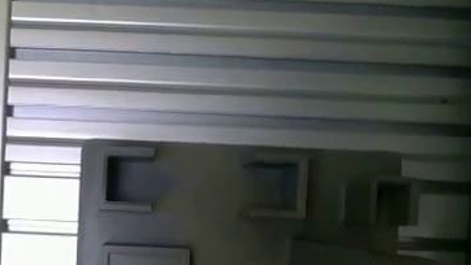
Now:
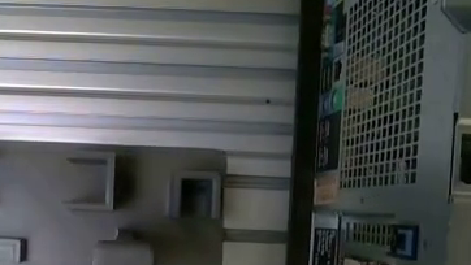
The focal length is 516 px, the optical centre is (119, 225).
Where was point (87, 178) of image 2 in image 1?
[253, 183]
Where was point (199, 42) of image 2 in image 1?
[374, 38]
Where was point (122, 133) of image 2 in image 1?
[292, 134]
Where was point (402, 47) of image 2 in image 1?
out of view
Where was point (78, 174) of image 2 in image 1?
[247, 179]
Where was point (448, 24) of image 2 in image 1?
out of view
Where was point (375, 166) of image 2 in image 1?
out of view
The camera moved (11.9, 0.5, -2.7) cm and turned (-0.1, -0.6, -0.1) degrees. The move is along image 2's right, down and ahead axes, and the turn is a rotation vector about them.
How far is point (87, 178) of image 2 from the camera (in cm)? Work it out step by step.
Match in image 1: (253, 183)
Lens distortion: small
Corrected for the turn = (253, 183) rotated by (0.1, 0.6, 0.1) degrees = (259, 182)
Shift in x = 259 − 87 = 172 px
Pixels from centre = 259 − 119 = 140 px
Depth = (focal length × move right − pixels from centre × move ahead) / shift = (516 × 11.9 − 140 × (-2.7)) / 172 = (6140.4 − (-378)) / 172 = 6518.4 / 172 = 37.9 cm
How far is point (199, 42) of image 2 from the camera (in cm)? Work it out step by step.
Match in image 1: (374, 38)
Lens distortion: small
Corrected for the turn = (374, 38) rotated by (0.1, 0.6, 0.1) degrees = (381, 36)
Shift in x = 381 − 199 = 182 px
Pixels from centre = 381 − 119 = 262 px
Depth = (focal length × move right − pixels from centre × move ahead) / shift = (516 × 11.9 − 262 × (-2.7)) / 182 = (6140.4 − (-707.4)) / 182 = 6847.8 / 182 = 37.6 cm
